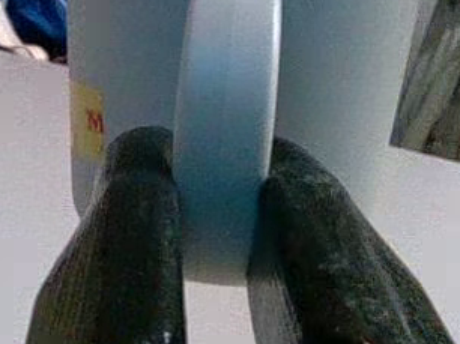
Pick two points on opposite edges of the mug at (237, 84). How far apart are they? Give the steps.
Actual size ≈ 7.1 cm
Edge pixels: (71, 78), (399, 90)
Apparent size = sqrt((399 - 71)^2 + (90 - 78)^2) = 328 px
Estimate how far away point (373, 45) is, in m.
0.12
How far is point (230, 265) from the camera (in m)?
0.09
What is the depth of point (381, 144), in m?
0.14
